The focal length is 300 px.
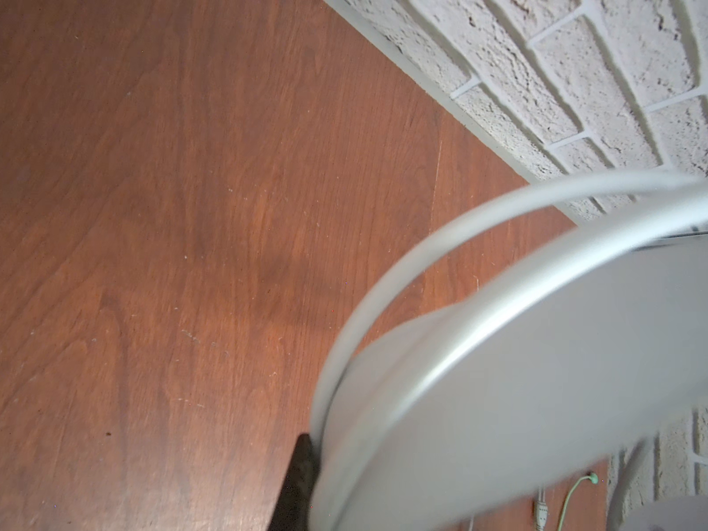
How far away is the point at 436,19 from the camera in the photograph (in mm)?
303

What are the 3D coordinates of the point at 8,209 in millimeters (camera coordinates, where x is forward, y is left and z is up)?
(124, 164, 25)

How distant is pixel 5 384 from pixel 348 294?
20.6cm

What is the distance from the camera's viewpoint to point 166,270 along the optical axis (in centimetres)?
16.5

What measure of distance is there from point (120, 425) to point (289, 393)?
0.102 meters

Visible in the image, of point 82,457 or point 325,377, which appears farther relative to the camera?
point 82,457

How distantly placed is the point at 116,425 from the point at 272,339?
98 mm

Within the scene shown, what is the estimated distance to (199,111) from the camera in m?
0.182

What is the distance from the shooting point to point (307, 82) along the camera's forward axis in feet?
0.776

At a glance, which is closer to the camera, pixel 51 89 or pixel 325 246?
pixel 51 89

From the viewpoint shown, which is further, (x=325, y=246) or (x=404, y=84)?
(x=404, y=84)

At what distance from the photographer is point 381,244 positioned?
0.912 feet

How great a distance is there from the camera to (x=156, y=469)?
0.156 metres

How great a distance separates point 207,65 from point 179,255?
117 mm

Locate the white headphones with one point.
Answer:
(548, 414)

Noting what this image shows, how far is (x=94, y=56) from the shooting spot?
15.0cm

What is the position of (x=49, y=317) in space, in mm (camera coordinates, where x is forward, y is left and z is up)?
(131, 152, -24)

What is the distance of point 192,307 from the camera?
0.173 m
